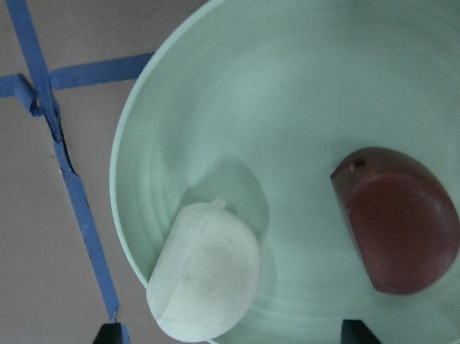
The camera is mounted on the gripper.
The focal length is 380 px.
After a horizontal mirror of the image, is the glossy reddish-brown bun at (x=398, y=222) found to the left or right of the smooth white bun at (x=206, y=275)? -> left
Shifting the smooth white bun at (x=206, y=275) which way, right or left in the camera view, would widen the horizontal gap between it and the glossy reddish-brown bun at (x=398, y=222)? -> left
